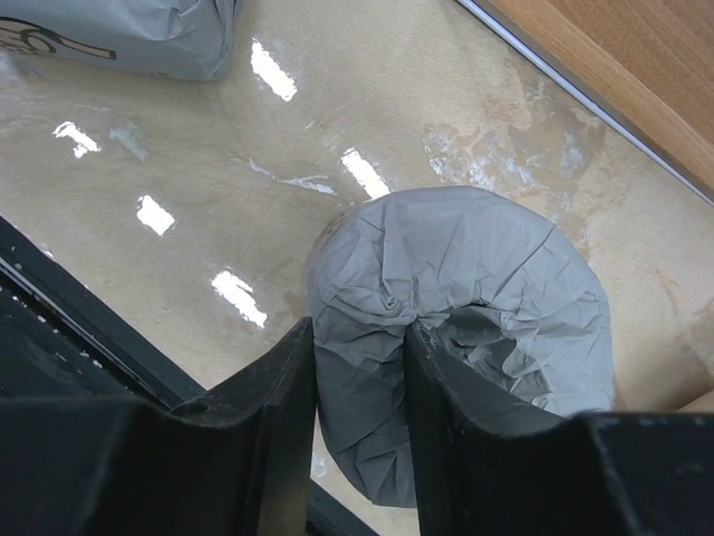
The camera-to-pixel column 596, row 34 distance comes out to 23.1 centimeters.
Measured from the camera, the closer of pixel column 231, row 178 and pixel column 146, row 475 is pixel column 146, row 475.
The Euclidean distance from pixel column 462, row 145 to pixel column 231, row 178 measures 12.4 centimeters.
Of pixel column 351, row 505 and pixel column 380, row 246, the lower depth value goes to pixel column 380, row 246.
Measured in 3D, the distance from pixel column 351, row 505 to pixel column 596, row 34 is 29.6 centimeters.
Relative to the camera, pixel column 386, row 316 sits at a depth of 13.1 centimeters.
